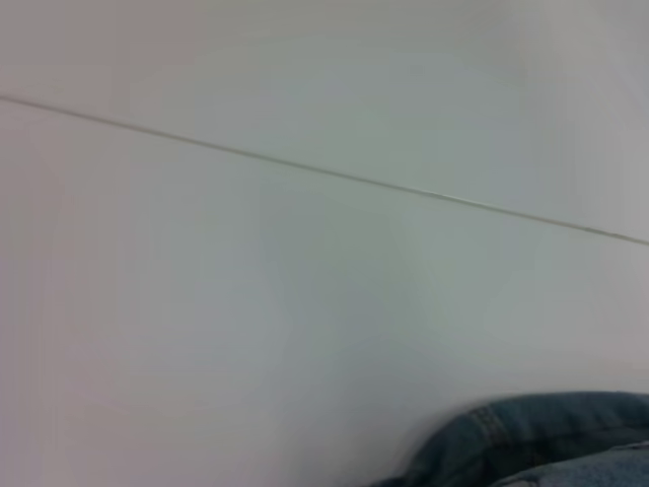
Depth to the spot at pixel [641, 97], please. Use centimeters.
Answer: 68.3 centimeters
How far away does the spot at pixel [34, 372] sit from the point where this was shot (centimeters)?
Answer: 23.5 centimeters
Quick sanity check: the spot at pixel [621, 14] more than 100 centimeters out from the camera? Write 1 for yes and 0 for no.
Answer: 0
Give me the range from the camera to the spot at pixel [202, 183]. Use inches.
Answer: 12.9 inches
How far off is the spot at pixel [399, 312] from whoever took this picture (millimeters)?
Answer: 334 millimeters
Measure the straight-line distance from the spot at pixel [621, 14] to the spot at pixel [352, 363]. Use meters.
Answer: 0.757 meters
